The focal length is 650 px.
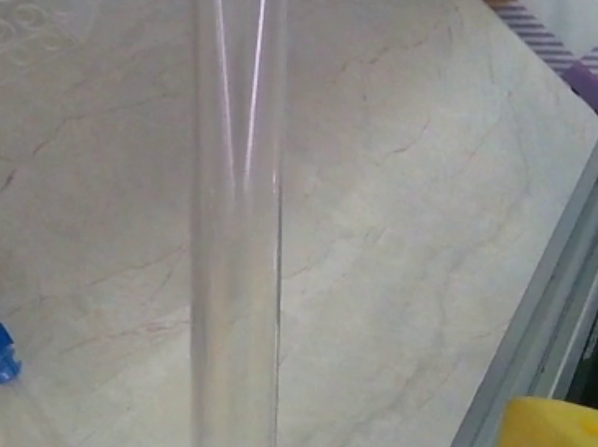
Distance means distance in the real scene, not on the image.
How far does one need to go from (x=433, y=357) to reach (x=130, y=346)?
0.540ft

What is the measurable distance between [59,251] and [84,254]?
1.1 centimetres

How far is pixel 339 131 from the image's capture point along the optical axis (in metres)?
0.40

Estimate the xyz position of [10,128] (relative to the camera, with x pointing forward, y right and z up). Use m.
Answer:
(0.284, -0.133, 0.044)

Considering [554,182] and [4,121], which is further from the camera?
[554,182]

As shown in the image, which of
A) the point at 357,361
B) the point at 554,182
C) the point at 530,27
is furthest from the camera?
the point at 530,27

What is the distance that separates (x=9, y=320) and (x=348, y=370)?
0.16 m

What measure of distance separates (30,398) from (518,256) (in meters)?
0.31

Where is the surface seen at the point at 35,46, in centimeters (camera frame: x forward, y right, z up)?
(30.9, -13.3, 8.9)

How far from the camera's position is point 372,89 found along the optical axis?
1.426 ft

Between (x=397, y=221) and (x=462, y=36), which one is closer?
(x=397, y=221)

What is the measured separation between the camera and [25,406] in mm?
236

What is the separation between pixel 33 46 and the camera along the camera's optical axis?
1.016 feet

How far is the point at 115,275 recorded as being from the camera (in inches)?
10.96

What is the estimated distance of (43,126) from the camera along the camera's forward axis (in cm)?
29.3

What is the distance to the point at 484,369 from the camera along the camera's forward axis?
366mm

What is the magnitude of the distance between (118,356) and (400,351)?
0.15 meters

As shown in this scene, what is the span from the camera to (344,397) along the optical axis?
1.020ft

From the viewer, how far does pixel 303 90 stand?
39.8 cm

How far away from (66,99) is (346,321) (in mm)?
179

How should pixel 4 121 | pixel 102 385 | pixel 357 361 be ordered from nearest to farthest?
pixel 102 385
pixel 4 121
pixel 357 361

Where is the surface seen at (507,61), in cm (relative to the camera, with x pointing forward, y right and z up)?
(54.5, 17.2, 13.5)

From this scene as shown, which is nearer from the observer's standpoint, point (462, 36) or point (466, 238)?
point (466, 238)
